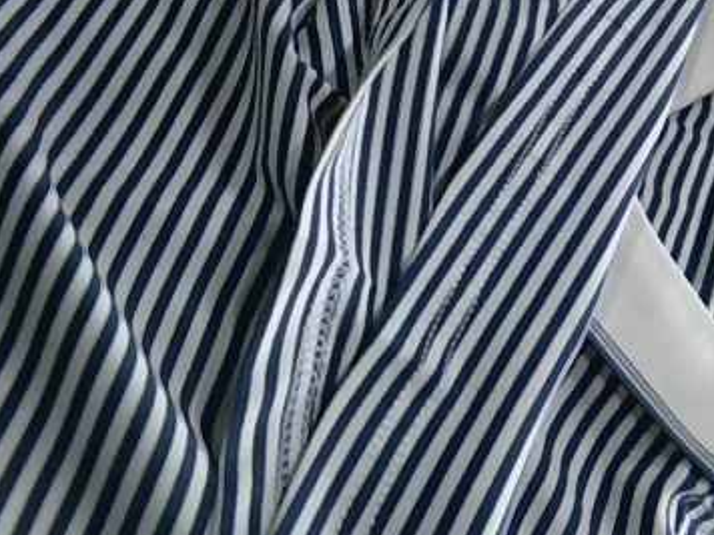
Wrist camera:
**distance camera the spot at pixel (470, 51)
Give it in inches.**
10.8 inches, roughly.

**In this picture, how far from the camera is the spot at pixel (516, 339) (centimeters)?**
It's about 23.5 centimeters away.

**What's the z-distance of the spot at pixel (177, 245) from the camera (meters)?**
Depth: 0.212 meters.

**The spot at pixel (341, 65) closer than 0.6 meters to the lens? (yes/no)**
Yes

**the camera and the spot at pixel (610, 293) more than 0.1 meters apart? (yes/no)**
Yes

